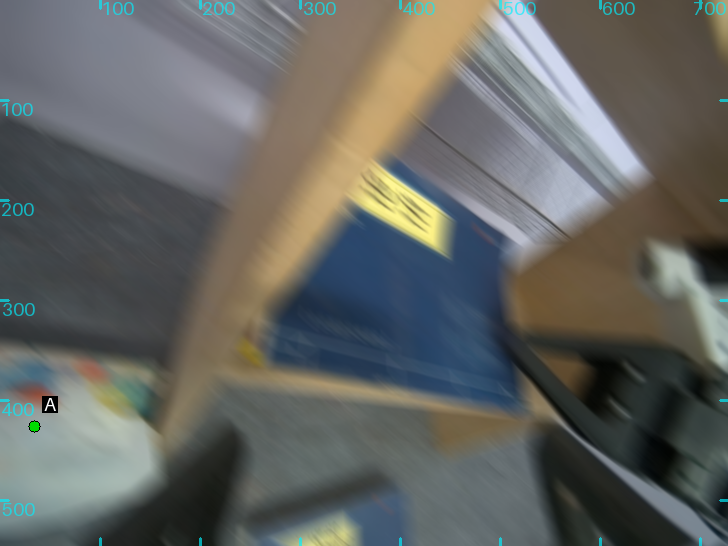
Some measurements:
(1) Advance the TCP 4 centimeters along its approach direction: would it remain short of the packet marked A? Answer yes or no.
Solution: Yes
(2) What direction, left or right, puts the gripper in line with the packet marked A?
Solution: Left, that's it.
